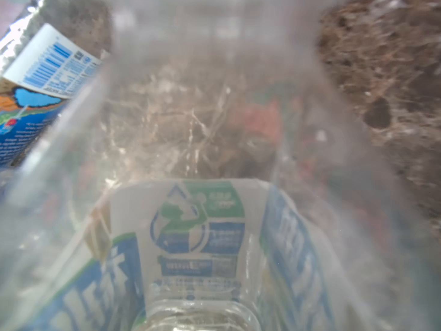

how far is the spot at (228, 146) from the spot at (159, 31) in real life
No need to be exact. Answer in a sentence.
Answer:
I get 3 in.
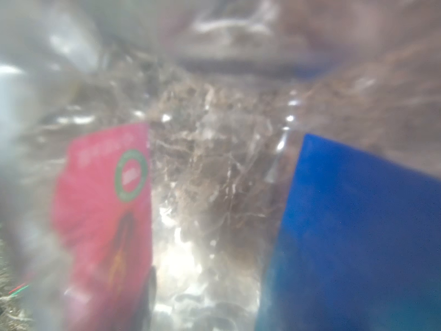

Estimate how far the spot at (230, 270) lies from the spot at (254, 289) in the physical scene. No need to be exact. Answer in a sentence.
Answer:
The distance is about 3 in.
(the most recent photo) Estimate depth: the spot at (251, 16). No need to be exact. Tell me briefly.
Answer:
Approximately 7 in.
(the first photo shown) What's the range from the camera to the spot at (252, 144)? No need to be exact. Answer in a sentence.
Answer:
Its depth is about 5 in.
